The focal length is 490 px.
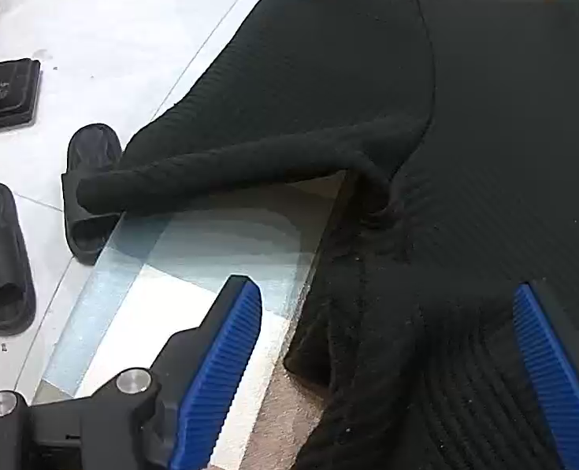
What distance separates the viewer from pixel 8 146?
1.005 meters

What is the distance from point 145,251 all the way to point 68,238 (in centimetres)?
73.4

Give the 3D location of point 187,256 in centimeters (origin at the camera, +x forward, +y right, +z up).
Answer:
(22.0, -4.7, -1.0)

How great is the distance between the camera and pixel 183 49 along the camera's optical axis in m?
1.250

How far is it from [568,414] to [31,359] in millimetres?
867

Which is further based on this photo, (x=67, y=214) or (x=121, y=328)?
(x=67, y=214)

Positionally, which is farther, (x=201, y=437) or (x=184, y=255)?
(x=184, y=255)

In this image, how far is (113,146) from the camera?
38.77 inches

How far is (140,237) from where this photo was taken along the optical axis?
224 mm

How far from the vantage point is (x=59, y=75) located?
1162mm

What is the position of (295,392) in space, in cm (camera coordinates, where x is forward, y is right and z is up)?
(19.0, 0.1, -6.4)

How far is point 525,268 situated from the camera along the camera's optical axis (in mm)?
238

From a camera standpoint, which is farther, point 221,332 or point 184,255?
point 184,255

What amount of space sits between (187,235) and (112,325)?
0.056 meters

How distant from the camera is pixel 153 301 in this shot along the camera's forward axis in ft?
0.675

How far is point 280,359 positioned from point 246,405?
2.5cm

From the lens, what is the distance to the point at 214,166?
8.17 inches
